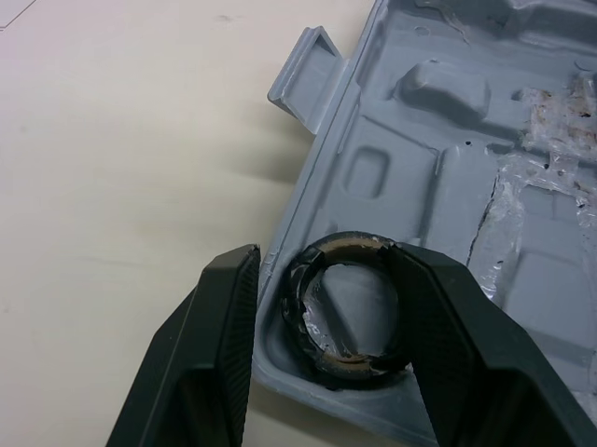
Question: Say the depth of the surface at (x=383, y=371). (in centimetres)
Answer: 9.2 centimetres

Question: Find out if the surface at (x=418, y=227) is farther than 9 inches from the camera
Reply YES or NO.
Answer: NO

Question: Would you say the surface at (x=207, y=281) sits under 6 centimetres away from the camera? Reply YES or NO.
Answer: NO

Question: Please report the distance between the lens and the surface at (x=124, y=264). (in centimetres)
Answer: 13.2 centimetres

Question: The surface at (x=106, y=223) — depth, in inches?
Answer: 5.5 inches

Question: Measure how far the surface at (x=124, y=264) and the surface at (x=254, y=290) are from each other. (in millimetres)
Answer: 57 millimetres

